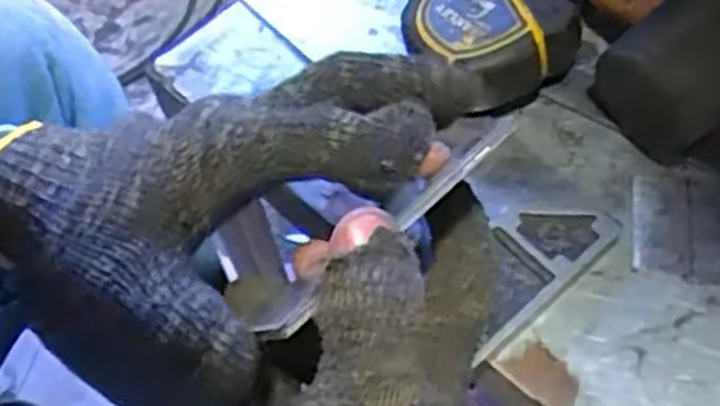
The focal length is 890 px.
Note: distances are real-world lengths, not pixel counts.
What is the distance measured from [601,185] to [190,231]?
0.205m

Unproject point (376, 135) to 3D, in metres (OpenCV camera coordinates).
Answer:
(0.006, -0.024, 0.310)

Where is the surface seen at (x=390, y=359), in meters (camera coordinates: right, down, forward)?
(0.009, 0.042, 0.250)

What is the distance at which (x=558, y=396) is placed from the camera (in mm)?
383

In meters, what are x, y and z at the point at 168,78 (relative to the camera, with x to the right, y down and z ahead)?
(-0.102, -0.068, 0.485)

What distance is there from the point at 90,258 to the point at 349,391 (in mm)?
123

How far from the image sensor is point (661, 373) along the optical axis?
383 mm

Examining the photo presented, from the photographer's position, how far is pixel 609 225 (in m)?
0.411

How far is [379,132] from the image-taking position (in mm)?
310

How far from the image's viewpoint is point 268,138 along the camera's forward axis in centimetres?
32.0

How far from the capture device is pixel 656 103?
0.409m

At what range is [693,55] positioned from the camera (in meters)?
0.386

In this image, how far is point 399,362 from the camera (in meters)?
0.251

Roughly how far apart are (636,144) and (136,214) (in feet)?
0.810

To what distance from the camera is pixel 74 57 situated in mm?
502

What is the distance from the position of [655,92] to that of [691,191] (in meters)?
0.055
